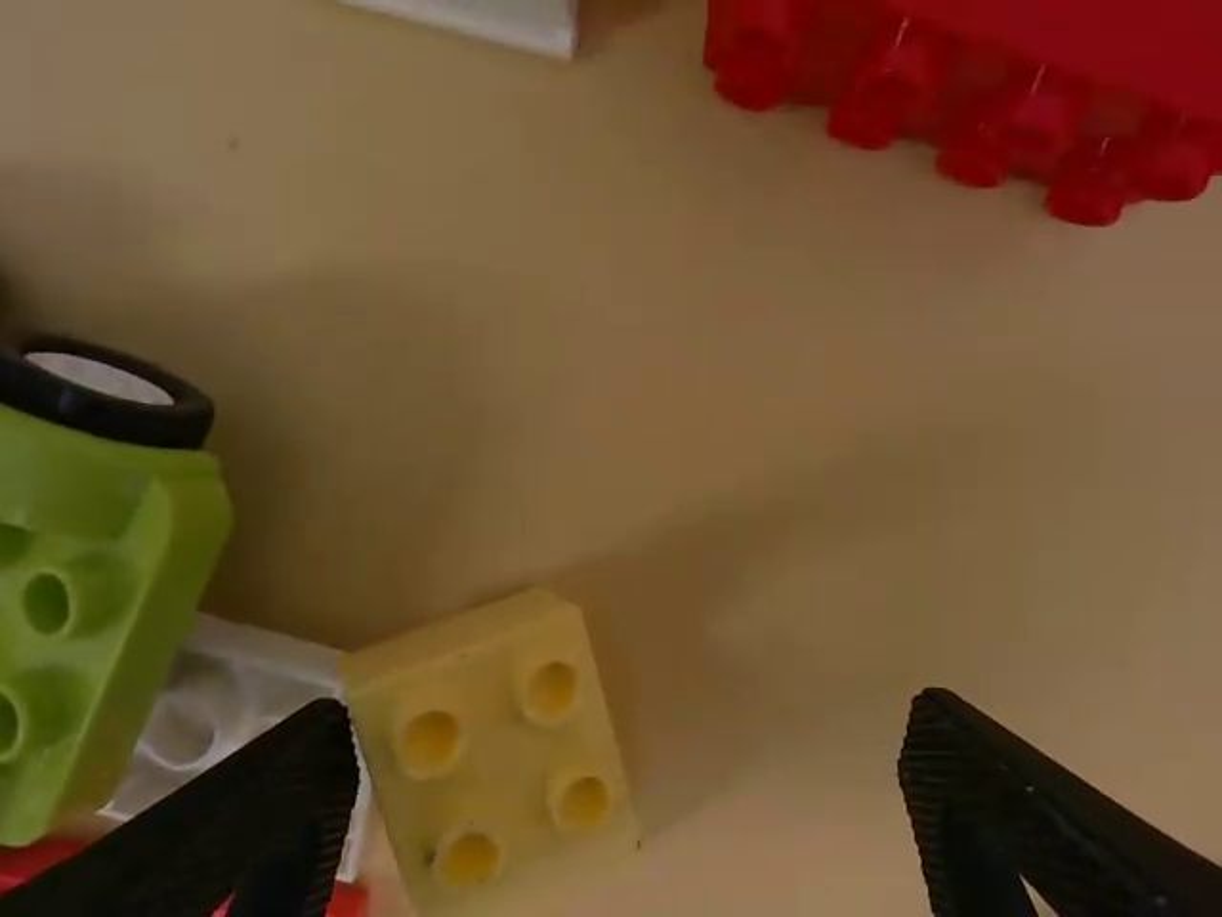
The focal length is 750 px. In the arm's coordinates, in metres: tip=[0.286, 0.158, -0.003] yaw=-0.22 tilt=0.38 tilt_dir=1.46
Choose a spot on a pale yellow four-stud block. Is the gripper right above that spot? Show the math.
Pale yellow four-stud block: at (499, 746)
Where the gripper would land: (638, 663)
Error right in the image ≈ -0.018 m
Error up in the image ≈ -0.003 m
Image right, in the arm's axes = (cos(yaw), sin(yaw)) = (cos(-0.22), sin(-0.22)) = (0.976, -0.218)
Image up, in the arm's axes = (-sin(yaw), cos(yaw)) = (0.218, 0.976)
Move = error right × image right + error up × image up = -0.018 × (0.976, -0.218) + (-0.003) × (0.218, 0.976) = (-0.018, 0.001) m
Target = tip + move = (0.286, 0.158) + (-0.018, 0.001) = (0.268, 0.159) m
Length of the move = √((-0.018)² + 0.001²) = 0.018 m
Lined up (within 0.02 m)? 0.018 < 0.02, so yes
